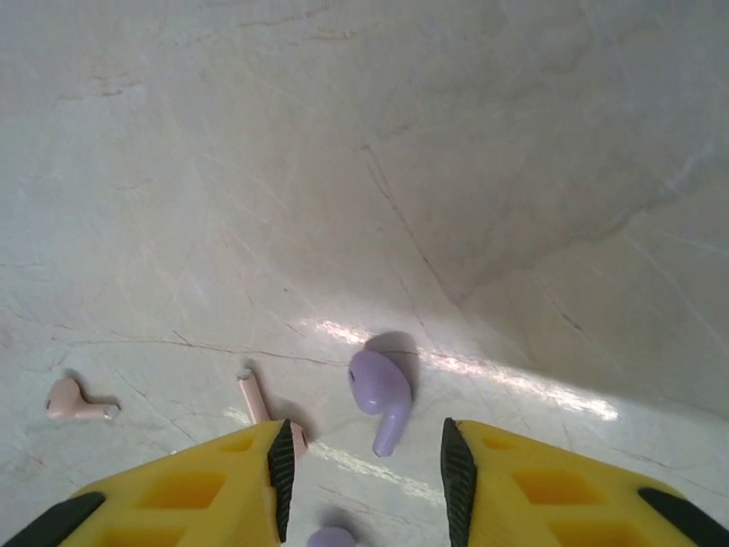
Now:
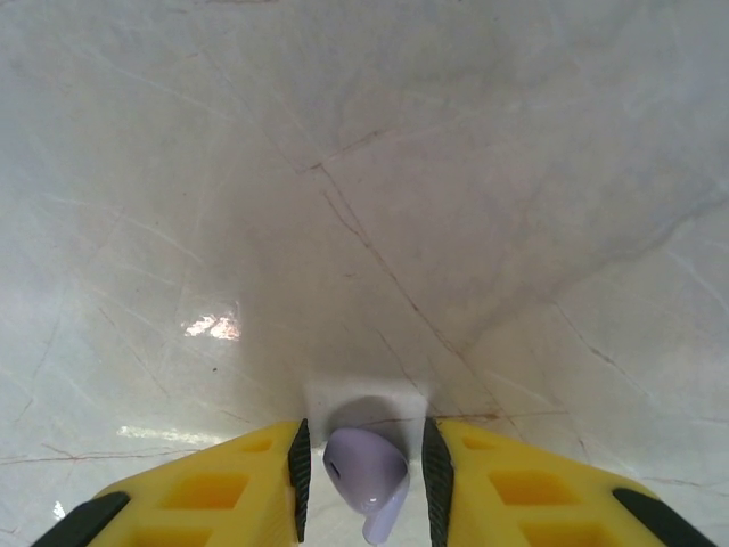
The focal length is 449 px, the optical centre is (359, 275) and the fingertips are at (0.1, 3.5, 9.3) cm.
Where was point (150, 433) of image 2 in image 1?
[239, 334]
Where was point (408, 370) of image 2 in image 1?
[418, 311]
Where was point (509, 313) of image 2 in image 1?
[496, 274]
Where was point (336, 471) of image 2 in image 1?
[353, 377]
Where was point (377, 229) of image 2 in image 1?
[402, 196]
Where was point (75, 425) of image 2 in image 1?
[194, 319]
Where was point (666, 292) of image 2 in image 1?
[626, 272]
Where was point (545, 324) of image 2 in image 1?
[524, 286]
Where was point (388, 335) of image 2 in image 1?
[405, 280]
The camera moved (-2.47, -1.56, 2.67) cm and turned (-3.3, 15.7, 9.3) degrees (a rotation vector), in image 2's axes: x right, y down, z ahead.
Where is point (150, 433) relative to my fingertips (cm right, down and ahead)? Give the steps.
Match in image 1: (239, 334)
Lens distortion: small
Without the rotation = (239, 334) rotated by (3.3, -15.7, -9.3) degrees = (106, 345)
Shift in y = 345 − 433 = -88 px
Pixels from centre = 345 − 275 = 70 px
Depth = (focal length × move down − pixels from centre × move ahead) / shift = (449 × (-1.56) − 70 × 2.67) / (-88) = (-700.44 − 186.9) / (-88) = -887.34 / (-88) = 10.1 cm
Right of the camera = (x − centre x) × depth / focal length = (150 − 359) × 10.1 / 449 = -4.7 cm
Down from the camera = (y − centre y) × depth / focal length = (433 − 275) × 10.1 / 449 = 3.6 cm
From the fingertips = (right, down, depth) − fingertips = (-4.7, 3.6, 10.1) − (0.1, 3.5, 9.3) = (-4.8, 0.1, 0.8) cm
Would the fingertips close on that exact spot? maybe
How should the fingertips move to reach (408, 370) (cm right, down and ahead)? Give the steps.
Match in image 1: (418, 311)
Lens distortion: small
Without the rotation = (418, 311) rotated by (3.3, -15.7, -9.3) degrees = (298, 285)
Shift in x = 298 − 408 = -110 px
Pixels from centre = 298 − 359 = -61 px
Depth = (focal length × move right − pixels from centre × move ahead) / shift = (449 × (-2.47) − (-61) × 2.67) / (-110) = (-1109.03 − (-162.87)) / (-110) = -946.16 / (-110) = 8.6 cm
Right of the camera = (x − centre x) × depth / focal length = (408 − 359) × 8.6 / 449 = 0.9 cm
Down from the camera = (y − centre y) × depth / focal length = (370 − 275) × 8.6 / 449 = 1.8 cm
From the fingertips = (right, down, depth) − fingertips = (0.9, 1.8, 8.6) − (0.1, 3.5, 9.3) = (0.8, -1.7, -0.7) cm
Would the fingertips close on that exact spot? maybe
